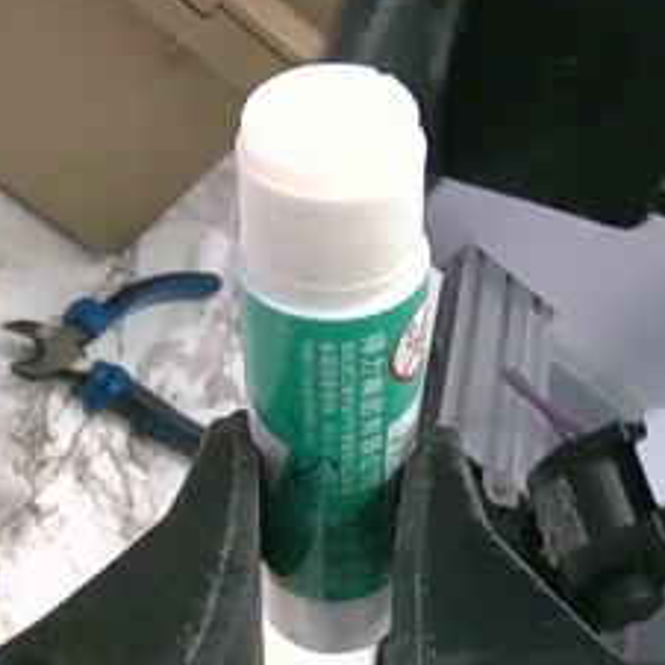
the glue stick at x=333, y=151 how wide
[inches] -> 0.7
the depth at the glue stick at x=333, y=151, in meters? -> 0.102
